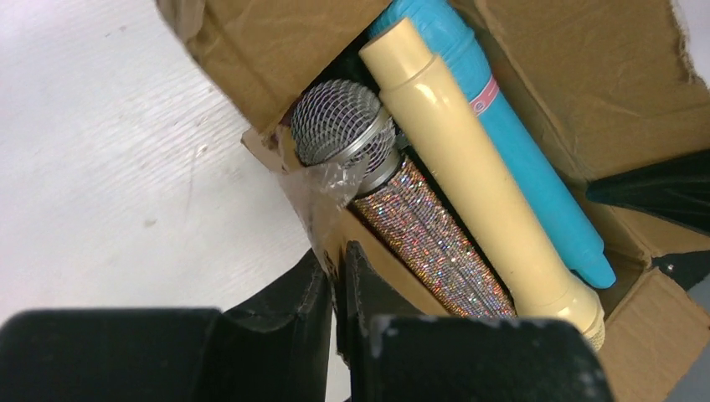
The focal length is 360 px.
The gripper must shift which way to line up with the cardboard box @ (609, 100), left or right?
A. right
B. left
A

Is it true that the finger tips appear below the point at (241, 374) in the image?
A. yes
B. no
B

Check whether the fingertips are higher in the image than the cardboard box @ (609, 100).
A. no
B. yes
A

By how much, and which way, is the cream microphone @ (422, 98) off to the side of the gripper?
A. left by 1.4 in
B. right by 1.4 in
B

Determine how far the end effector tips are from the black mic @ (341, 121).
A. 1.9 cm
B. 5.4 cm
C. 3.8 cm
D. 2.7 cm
B

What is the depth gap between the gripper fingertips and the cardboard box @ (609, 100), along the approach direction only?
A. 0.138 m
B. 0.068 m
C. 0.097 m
B

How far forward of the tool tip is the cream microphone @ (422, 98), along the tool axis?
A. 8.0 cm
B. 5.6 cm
B

